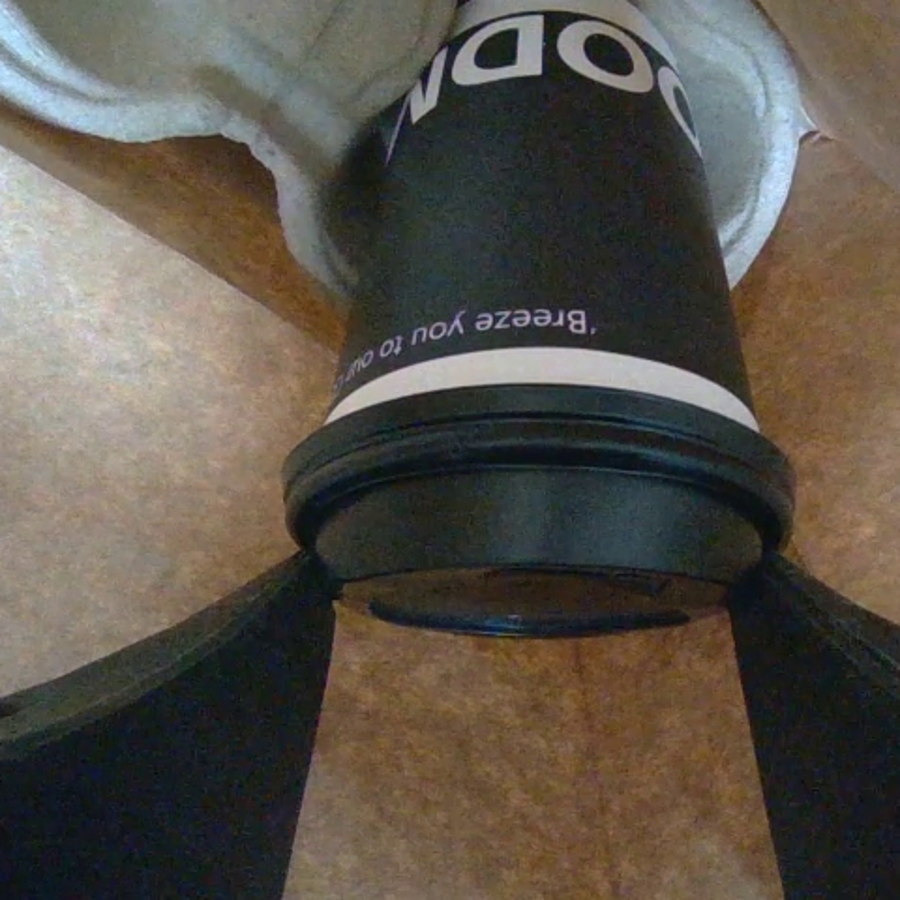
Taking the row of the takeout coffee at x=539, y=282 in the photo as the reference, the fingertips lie below it.
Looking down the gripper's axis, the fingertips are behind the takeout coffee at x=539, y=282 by 1.7 cm.
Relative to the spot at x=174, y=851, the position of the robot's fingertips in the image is higher.
